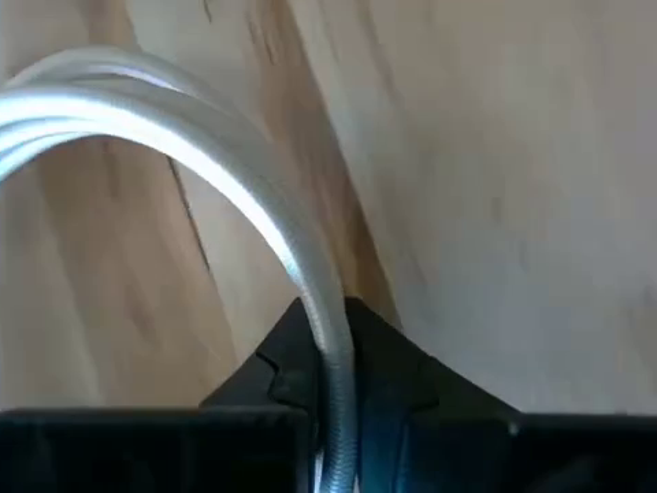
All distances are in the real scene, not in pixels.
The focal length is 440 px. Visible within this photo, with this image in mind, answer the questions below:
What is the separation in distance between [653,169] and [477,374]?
0.06 meters

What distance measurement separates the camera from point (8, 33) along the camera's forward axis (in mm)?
138

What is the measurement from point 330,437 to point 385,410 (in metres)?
0.02

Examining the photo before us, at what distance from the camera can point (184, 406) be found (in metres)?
0.12

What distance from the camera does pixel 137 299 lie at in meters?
0.13

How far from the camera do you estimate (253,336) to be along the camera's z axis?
4.83 inches

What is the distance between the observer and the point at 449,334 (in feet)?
0.38

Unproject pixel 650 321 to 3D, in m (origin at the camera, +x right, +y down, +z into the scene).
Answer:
(0.075, 0.018, 0.110)

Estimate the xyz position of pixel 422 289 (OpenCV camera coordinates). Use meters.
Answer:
(0.024, 0.011, 0.117)

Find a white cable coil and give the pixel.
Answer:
(129, 111)

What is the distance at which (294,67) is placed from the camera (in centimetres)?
12.4

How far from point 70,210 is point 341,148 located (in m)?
0.09

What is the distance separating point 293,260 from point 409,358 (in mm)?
27

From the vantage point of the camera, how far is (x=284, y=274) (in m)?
0.12

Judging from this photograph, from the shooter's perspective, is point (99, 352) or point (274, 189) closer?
point (274, 189)

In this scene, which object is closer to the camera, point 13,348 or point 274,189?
point 274,189

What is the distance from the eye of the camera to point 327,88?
12.2 centimetres
